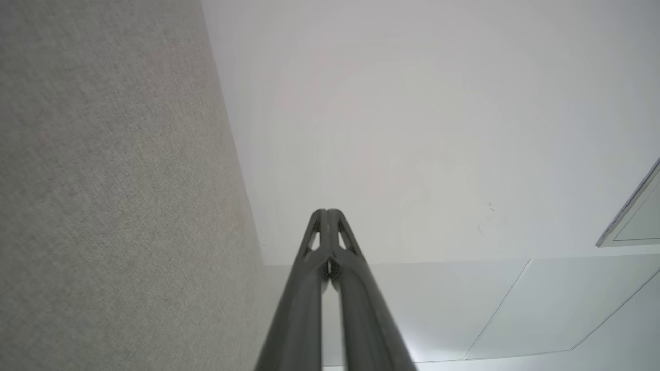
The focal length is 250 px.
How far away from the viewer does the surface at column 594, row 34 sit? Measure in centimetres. 41.1 centimetres
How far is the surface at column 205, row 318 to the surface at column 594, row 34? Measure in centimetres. 73.8 centimetres
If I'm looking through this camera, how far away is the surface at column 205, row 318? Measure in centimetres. 27.4 centimetres
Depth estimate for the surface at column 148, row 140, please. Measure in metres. 0.198 metres
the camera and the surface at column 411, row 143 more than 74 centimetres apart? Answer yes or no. No
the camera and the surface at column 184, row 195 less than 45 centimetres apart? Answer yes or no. Yes
